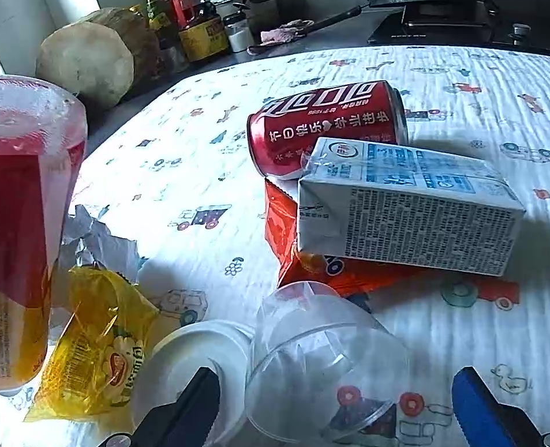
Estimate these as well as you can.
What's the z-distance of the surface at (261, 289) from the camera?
About 21.4 centimeters from the camera.
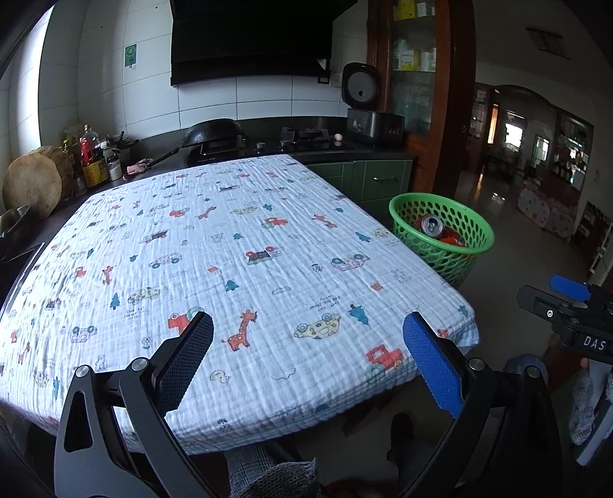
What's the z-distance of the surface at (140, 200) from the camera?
About 49.5 centimeters from the camera.
